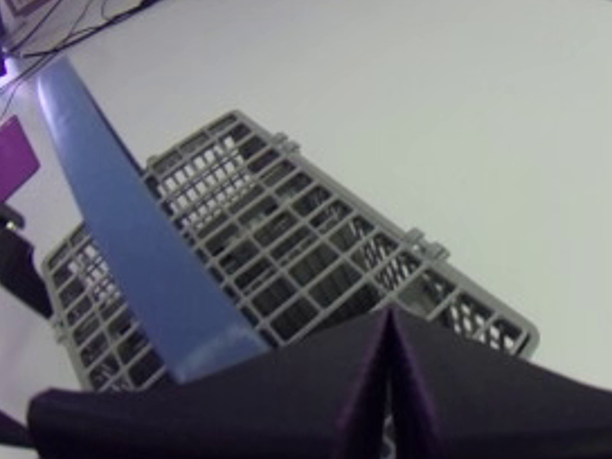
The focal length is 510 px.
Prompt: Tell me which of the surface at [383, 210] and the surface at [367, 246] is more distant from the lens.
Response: The surface at [383, 210]

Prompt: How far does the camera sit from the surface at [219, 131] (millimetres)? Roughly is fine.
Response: 281 millimeters

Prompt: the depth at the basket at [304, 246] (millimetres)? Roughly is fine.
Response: 209 millimeters

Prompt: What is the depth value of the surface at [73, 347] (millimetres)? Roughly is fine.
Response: 216 millimeters

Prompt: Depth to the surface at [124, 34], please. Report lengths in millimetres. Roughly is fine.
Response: 793 millimeters

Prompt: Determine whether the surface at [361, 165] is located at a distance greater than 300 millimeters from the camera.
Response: Yes

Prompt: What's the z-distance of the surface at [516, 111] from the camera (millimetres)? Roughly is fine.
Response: 385 millimeters

